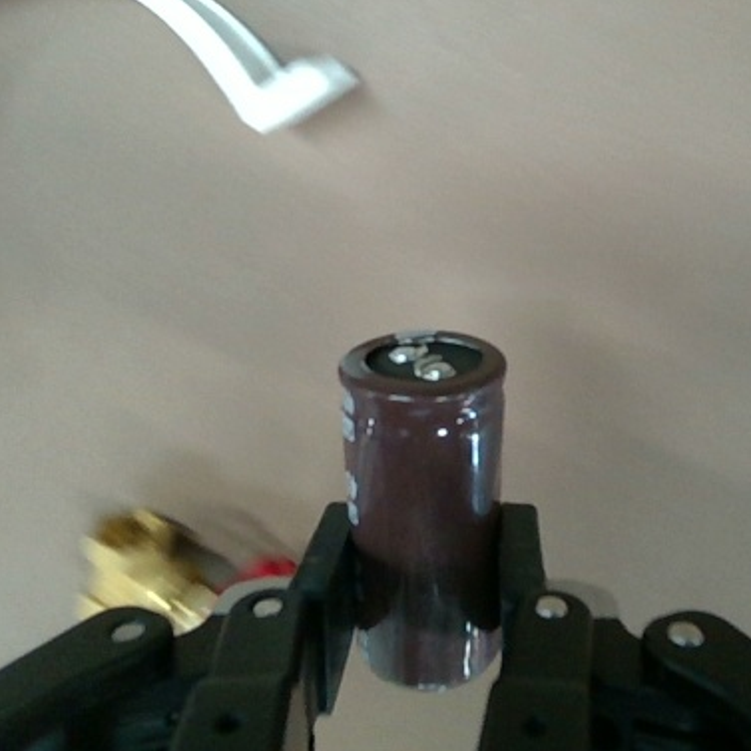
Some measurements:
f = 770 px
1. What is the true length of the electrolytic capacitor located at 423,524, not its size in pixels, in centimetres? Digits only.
6.9
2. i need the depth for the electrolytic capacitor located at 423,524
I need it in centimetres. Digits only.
13.9
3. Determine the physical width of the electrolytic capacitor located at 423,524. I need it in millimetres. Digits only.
28
